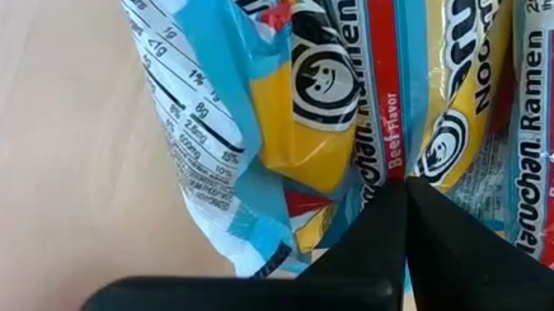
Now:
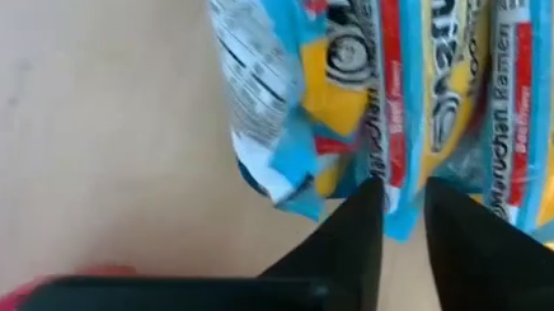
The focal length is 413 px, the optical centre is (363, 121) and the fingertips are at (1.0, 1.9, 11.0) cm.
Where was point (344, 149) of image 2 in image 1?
[329, 203]
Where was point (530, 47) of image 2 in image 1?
out of view
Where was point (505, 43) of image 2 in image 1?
[536, 57]
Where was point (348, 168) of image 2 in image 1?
[337, 213]
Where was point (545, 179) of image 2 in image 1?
out of view
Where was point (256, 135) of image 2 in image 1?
[206, 193]
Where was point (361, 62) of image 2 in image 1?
[347, 90]
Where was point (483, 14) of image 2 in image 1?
[503, 13]
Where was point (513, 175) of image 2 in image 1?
[548, 227]
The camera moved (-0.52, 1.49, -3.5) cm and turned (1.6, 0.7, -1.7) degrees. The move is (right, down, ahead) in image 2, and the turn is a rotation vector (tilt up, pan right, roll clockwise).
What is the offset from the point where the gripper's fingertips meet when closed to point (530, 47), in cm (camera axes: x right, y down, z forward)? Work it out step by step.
Match in image 1: out of view, so can't triangulate
Depth by eye: about 14.0 cm
Right of the camera = (x - centre x) * depth / focal length = (530 - 363) * 14.0 / 413 = 5.7 cm
Down from the camera = (y - centre y) * depth / focal length = (47 - 121) * 14.0 / 413 = -2.5 cm
Offset = (right, down, depth) - fingertips = (5.7, -2.5, 14.0) - (1.0, 1.9, 11.0) = (4.7, -4.4, 3.0) cm
Between the fingers? no
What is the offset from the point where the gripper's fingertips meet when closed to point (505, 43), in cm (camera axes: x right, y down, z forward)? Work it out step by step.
Match in image 1: (536, 57)
Lens distortion: small
With the camera's turn undone = (536, 57) rotated by (-1.6, -0.7, 1.7) degrees = (531, 74)
Disparity in y = 74 - 43 = 31 px
Pixels from centre = 74 - 121 = -47 px
Depth = (focal length * move down - pixels from centre * move ahead) / disparity = (413 * 1.49 - (-47) * (-3.5)) / 31 = (615.37 - 164.5) / 31 = 450.87 / 31 = 14.5 cm
Right of the camera = (x - centre x) * depth / focal length = (505 - 363) * 14.5 / 413 = 5.0 cm
Down from the camera = (y - centre y) * depth / focal length = (43 - 121) * 14.5 / 413 = -2.7 cm
Offset = (right, down, depth) - fingertips = (5.0, -2.7, 14.5) - (1.0, 1.9, 11.0) = (4.0, -4.6, 3.5) cm
Between the fingers? no
